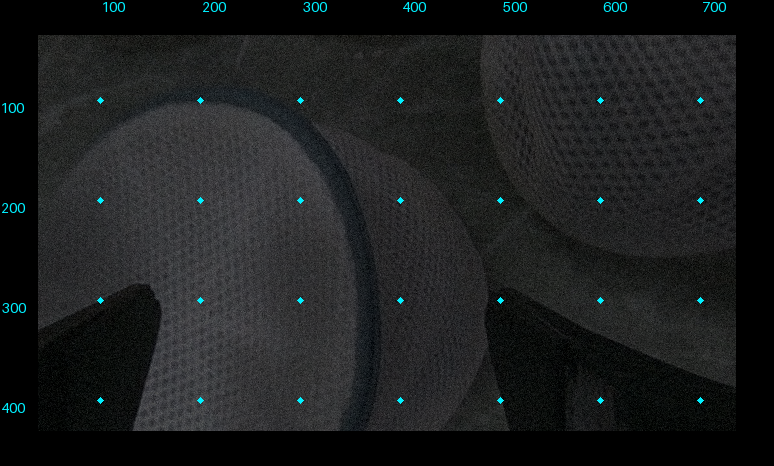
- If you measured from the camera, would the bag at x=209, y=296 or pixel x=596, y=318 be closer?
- the bag at x=209, y=296
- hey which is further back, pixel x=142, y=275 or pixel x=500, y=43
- pixel x=500, y=43
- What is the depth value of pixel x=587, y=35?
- approximately 19.2 centimeters
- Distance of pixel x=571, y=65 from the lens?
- approximately 19.5 centimeters
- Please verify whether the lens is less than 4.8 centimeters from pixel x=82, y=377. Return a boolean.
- false
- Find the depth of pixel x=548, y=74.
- approximately 20.1 centimeters
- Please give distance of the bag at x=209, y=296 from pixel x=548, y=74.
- approximately 14.1 centimeters
